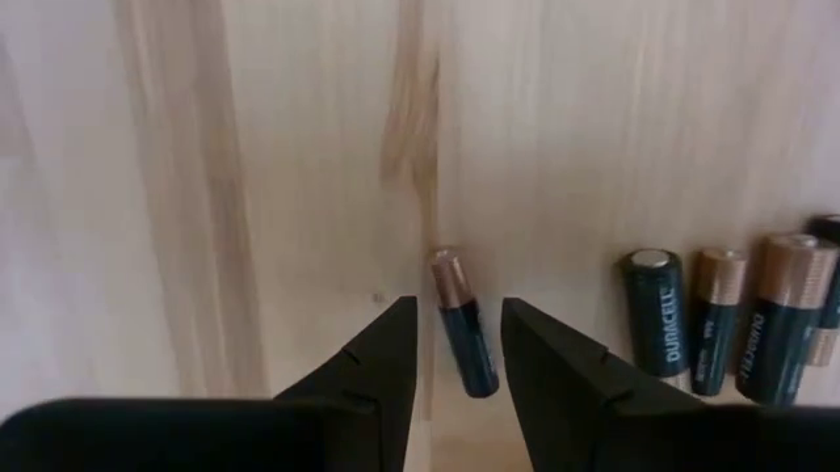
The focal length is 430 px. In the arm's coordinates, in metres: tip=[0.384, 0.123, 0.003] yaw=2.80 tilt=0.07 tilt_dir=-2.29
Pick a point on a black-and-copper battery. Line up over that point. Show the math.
Black-and-copper battery: at (801, 257)
Where the gripper would land: (462, 308)
Offset right in the image: about 0.086 m
Offset up in the image: about 0.014 m
Image right, in the arm's axes = (cos(yaw), sin(yaw)) = (cos(2.80), sin(2.80)) = (-0.942, 0.335)
Image up, in the arm's axes = (-sin(yaw), cos(yaw)) = (-0.335, -0.942)
Move = offset right * image right + offset up * image up = 0.086 * (-0.942, 0.335) + 0.014 * (-0.335, -0.942) = (-0.086, 0.016) m
Goal = tip + move = (0.384, 0.123) + (-0.086, 0.016) = (0.298, 0.139) m
Length of the move = sqrt((-0.086)^2 + 0.016^2) = 0.087 m
Lined up before moving (within 0.02 m)? 0.087 >= 0.02, so no
